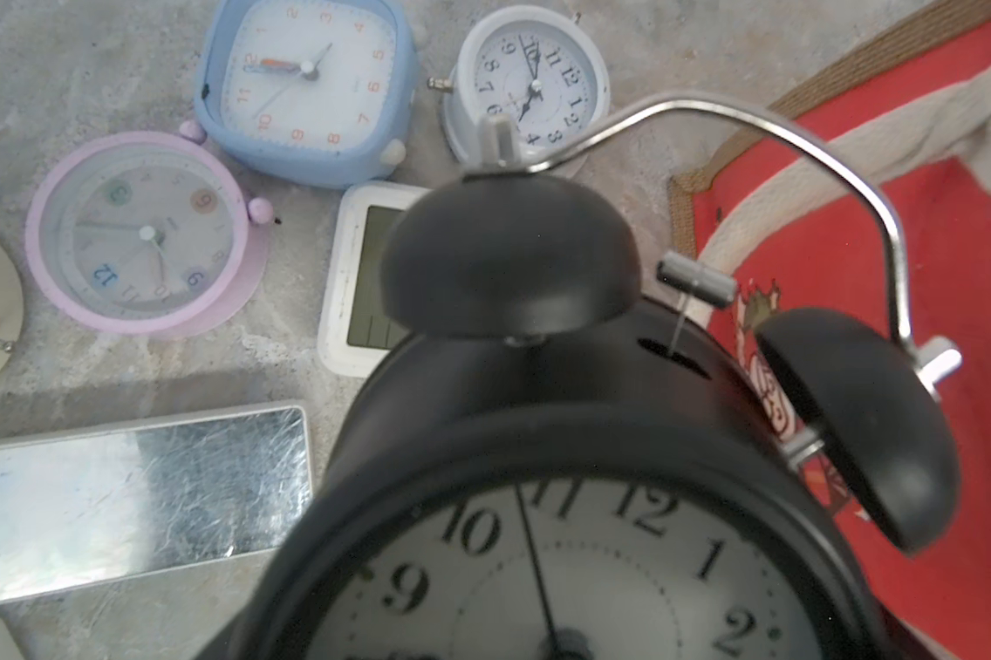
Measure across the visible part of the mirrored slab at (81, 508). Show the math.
True size ≈ 6.1 cm
Endpoints: (67, 431), (96, 585)
Size in the image = sqrt((96 - 67)^2 + (585 - 431)^2) = 157 px
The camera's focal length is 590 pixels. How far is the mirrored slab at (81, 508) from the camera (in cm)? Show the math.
Depth = focal length * true size / size in the image = 590 * 6.1 / 157 = 22.9 cm
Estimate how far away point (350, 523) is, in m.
0.067
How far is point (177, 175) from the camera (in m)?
0.269
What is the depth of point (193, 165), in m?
0.265
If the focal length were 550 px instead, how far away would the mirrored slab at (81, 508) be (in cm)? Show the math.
Depth = focal length * true size / size in the image = 550 * 6.1 / 157 = 21.4 cm
